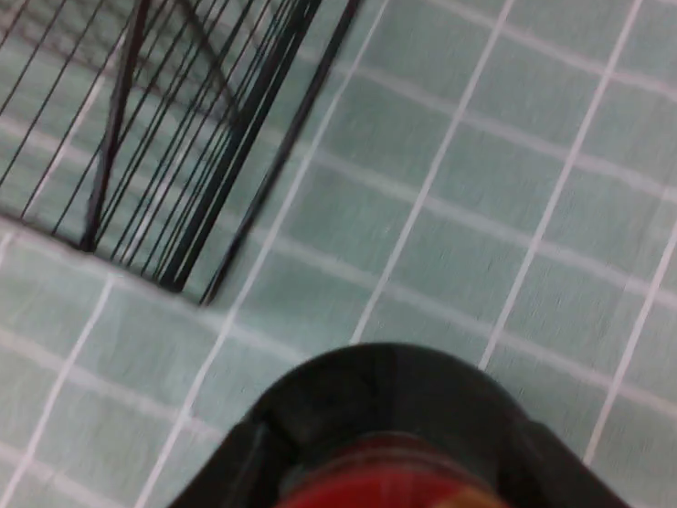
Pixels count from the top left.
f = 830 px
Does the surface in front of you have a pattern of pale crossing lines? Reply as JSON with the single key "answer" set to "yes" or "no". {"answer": "yes"}
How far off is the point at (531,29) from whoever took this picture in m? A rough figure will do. 0.36
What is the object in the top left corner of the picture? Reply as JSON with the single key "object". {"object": "black wire rack"}
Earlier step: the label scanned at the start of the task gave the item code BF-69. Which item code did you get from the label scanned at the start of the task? The item code from the label was BF-69.
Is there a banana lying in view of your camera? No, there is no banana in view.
